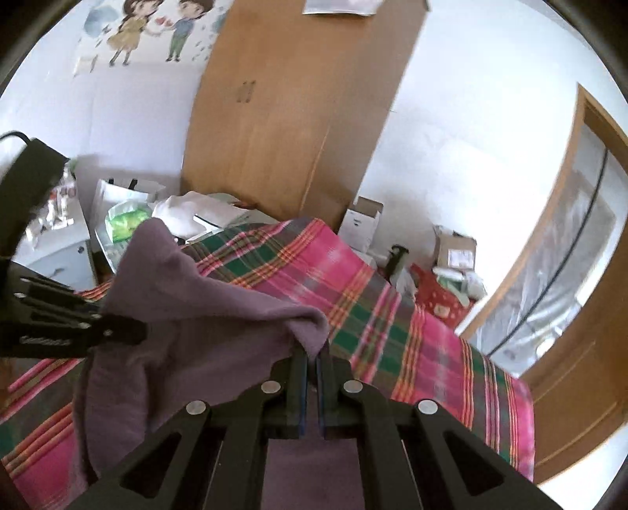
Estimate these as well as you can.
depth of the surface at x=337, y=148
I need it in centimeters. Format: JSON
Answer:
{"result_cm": 80.9}
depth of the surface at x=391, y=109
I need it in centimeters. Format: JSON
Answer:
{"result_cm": 99.1}
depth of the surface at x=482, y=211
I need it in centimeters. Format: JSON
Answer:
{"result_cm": 95.0}
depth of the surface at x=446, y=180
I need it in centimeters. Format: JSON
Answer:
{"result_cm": 100.2}
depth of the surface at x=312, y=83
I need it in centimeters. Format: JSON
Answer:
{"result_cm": 62.0}
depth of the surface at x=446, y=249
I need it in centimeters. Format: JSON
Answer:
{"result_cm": 100.6}
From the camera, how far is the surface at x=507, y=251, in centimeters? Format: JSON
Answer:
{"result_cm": 93.2}
